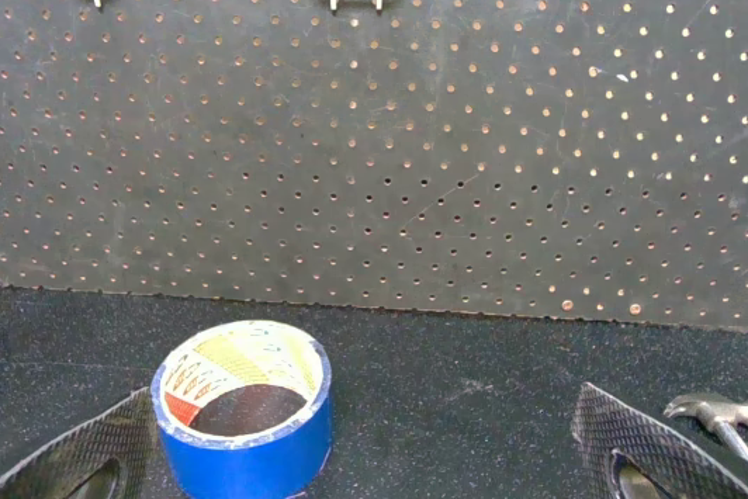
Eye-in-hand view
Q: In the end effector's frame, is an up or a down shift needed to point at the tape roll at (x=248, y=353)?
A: down
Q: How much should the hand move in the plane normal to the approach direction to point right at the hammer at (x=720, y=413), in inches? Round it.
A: right by 8 and down by 5
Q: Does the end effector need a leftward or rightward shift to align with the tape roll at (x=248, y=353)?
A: left
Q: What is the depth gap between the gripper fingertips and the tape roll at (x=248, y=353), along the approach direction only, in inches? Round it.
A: 6
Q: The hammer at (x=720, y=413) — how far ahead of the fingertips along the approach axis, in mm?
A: 119
